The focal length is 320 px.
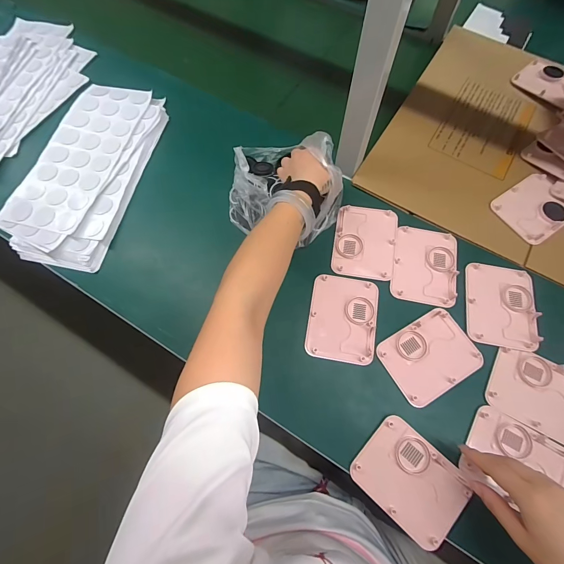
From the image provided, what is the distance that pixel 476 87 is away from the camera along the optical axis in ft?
2.110

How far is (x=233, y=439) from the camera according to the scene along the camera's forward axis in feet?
0.721

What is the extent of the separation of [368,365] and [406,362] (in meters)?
0.054

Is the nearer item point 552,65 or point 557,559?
point 557,559

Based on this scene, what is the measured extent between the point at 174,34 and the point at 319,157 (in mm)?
574

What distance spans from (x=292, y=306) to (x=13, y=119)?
65.3 cm

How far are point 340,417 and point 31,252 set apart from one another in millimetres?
543

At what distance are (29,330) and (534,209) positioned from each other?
5.213 feet

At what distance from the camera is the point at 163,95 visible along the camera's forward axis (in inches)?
25.97

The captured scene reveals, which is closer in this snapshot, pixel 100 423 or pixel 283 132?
pixel 283 132

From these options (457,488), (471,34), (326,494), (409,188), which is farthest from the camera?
(471,34)

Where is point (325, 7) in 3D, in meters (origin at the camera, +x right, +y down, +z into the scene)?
(0.117, -0.737, 0.864)

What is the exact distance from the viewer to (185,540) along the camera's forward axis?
0.531 ft

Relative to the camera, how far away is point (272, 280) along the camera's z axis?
34.5 cm

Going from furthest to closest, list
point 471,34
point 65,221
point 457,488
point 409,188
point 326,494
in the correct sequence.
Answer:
point 471,34 → point 409,188 → point 65,221 → point 326,494 → point 457,488

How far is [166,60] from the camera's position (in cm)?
70.0

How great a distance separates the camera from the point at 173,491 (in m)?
0.183

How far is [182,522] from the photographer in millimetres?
167

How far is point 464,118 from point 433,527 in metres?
0.665

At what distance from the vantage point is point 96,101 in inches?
24.59

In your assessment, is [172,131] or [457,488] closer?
[457,488]

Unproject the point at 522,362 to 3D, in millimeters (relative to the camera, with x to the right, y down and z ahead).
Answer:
(334, 112, 446)

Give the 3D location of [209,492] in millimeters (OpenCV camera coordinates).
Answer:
(-41, 121, 184)
